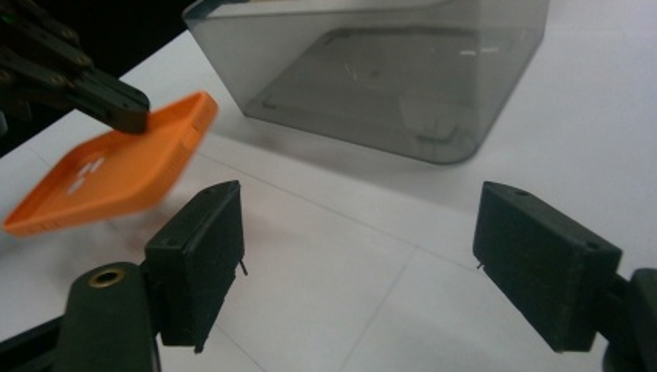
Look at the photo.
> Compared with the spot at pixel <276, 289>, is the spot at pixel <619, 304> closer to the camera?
yes
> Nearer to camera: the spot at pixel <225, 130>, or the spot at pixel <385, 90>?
the spot at pixel <385, 90>
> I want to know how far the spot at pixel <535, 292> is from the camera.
7.6 centimetres
